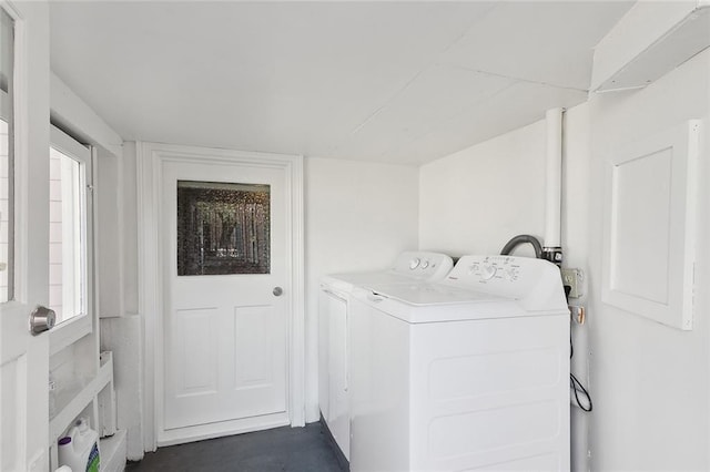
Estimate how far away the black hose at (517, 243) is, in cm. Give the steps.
Edges: (501, 249), (543, 253)
True size ≈ 20.5 cm
Apparent size = sqrt((543 - 501)^2 + (253 - 249)^2) = 42 px
Focal length ≈ 350 px
Depth = focal length * true size / apparent size = 350 * 20.5 / 42 = 170.8 cm
